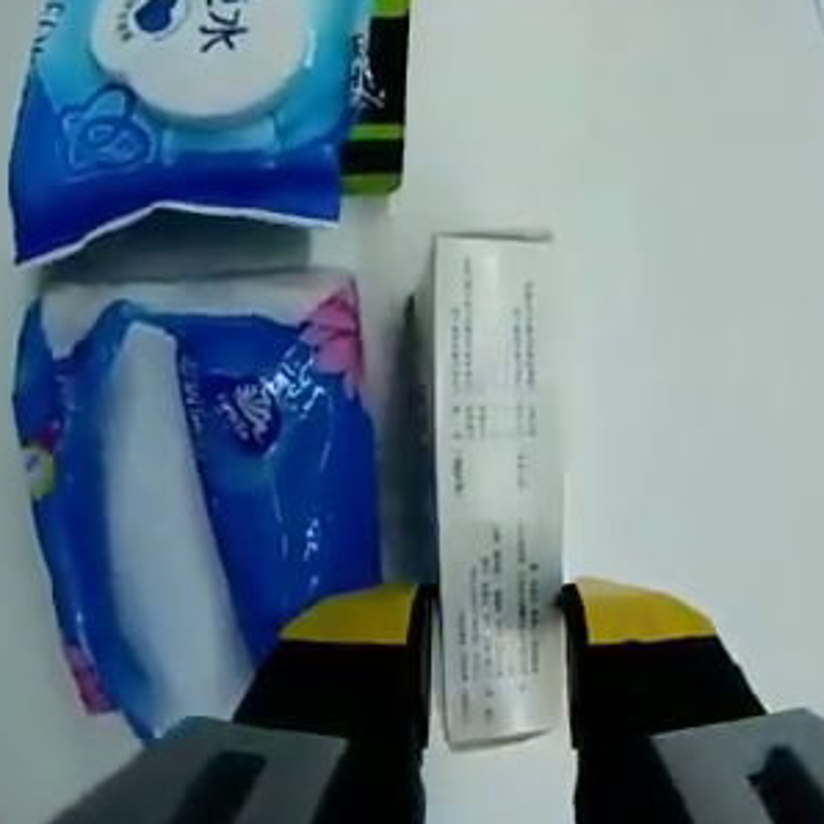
width (the box at pixel 485,305) ... 1.1 inches
the box at pixel 485,305 depth value ... 4.8 inches
depth of the blue wipes pack at pixel 192,416 ... 4.3 inches
